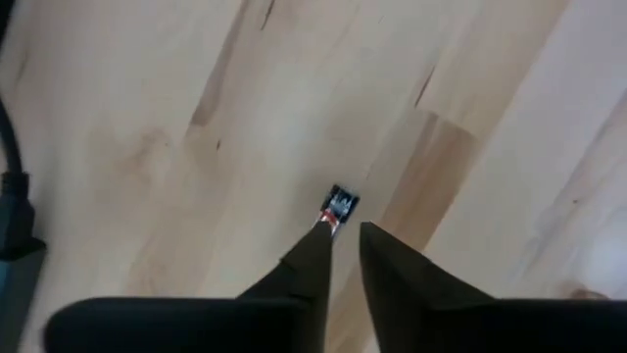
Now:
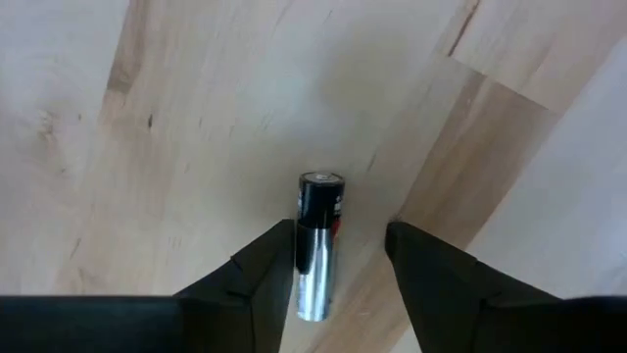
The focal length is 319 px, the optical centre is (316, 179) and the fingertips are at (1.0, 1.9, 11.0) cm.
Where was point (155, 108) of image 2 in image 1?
[222, 137]
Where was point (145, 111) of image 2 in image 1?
[215, 138]
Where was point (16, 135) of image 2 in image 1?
[116, 156]
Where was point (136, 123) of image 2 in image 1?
[208, 146]
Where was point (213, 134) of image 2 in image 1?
[260, 154]
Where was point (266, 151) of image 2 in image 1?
[295, 167]
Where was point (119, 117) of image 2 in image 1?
[196, 142]
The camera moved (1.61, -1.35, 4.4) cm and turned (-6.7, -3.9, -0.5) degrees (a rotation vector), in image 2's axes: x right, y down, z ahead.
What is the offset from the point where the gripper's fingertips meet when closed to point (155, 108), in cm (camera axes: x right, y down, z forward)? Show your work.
Same point in image 1: (222, 137)
Lens distortion: small
Without the rotation = (222, 137) rotated by (6.7, 3.9, 0.5) degrees = (244, 99)
Parallax in x = 244 - 155 = 89 px
Pixels from centre = 244 - 316 = -72 px
Depth = (focal length * move right - pixels from centre * move ahead) / parallax = (319 * 1.61 - (-72) * 4.4) / 89 = (513.59 - (-316.8)) / 89 = 830.39 / 89 = 9.3 cm
Right of the camera = (x - centre x) * depth / focal length = (155 - 316) * 9.3 / 319 = -4.7 cm
Down from the camera = (y - centre y) * depth / focal length = (108 - 179) * 9.3 / 319 = -2.1 cm
Offset = (right, down, depth) - fingertips = (-4.7, -2.1, 9.3) - (1.0, 1.9, 11.0) = (-5.7, -4.0, -1.7) cm
Would the fingertips close on that exact spot? no
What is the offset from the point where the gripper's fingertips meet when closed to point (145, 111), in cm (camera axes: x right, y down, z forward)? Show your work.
Same point in image 1: (215, 138)
Lens distortion: small
Without the rotation = (215, 138) rotated by (6.7, 3.9, 0.5) degrees = (237, 100)
Parallax in x = 237 - 145 = 92 px
Pixels from centre = 237 - 316 = -79 px
Depth = (focal length * move right - pixels from centre * move ahead) / parallax = (319 * 1.61 - (-79) * 4.4) / 92 = (513.59 - (-347.6)) / 92 = 861.19 / 92 = 9.4 cm
Right of the camera = (x - centre x) * depth / focal length = (145 - 316) * 9.4 / 319 = -5.0 cm
Down from the camera = (y - centre y) * depth / focal length = (111 - 179) * 9.4 / 319 = -2.0 cm
Offset = (right, down, depth) - fingertips = (-5.0, -2.0, 9.4) - (1.0, 1.9, 11.0) = (-6.0, -3.9, -1.6) cm
Would the fingertips close on that exact spot? no
